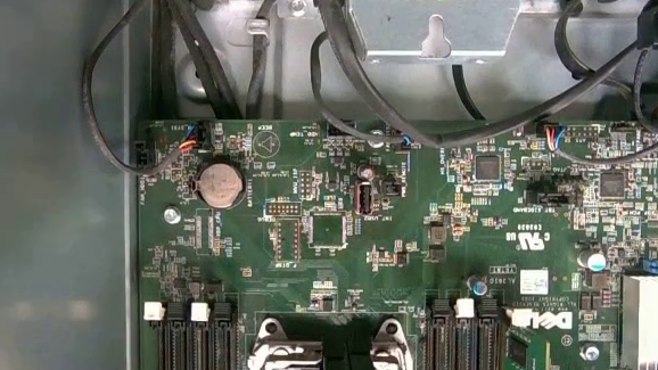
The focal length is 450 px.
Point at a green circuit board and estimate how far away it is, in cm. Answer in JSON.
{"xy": [343, 229], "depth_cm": 21.0}
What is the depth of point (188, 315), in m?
0.203
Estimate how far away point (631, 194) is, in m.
0.208
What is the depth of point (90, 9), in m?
0.172
